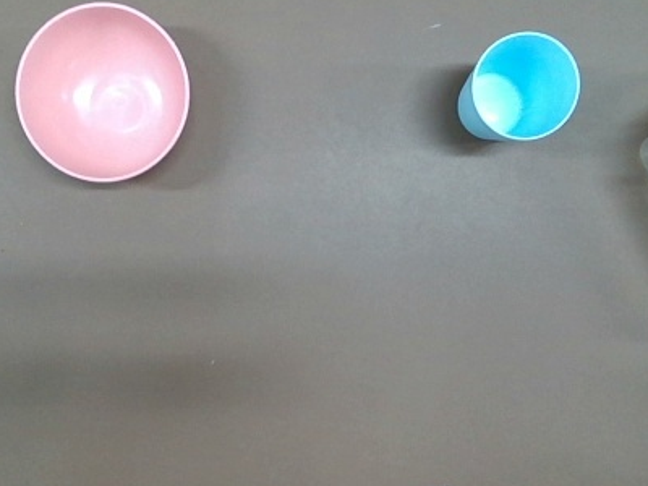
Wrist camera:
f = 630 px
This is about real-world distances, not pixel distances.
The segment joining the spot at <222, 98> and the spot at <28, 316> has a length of 25 centimeters.
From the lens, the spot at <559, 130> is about 54 centimeters away.
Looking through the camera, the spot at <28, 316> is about 53 centimeters away.
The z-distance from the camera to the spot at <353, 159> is 54 centimeters.
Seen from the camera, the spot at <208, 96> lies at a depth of 53 centimeters.
